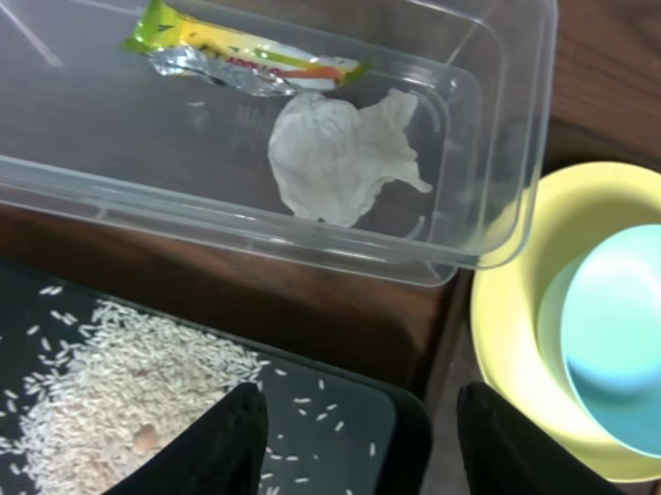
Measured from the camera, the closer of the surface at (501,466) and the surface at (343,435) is the surface at (501,466).
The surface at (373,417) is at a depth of twenty-six centimetres.
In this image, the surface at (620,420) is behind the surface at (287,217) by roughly eight centimetres.
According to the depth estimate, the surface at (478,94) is twenty-eight centimetres from the camera.
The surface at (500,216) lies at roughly nineteen centimetres from the camera.
